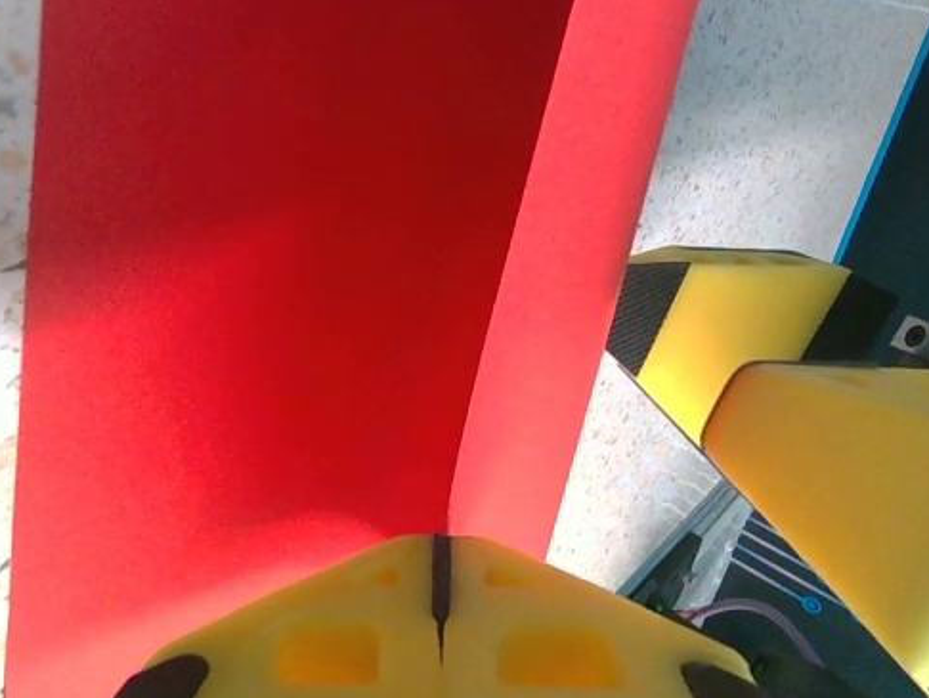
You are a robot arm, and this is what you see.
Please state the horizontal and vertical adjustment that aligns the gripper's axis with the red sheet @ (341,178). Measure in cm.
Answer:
Shift 1.6 cm left and 3.8 cm up.
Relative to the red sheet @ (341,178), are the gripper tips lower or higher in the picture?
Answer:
In the picture, the gripper tips appear lower than the red sheet @ (341,178).
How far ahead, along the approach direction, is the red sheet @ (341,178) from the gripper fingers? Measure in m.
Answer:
It's 0.043 m.
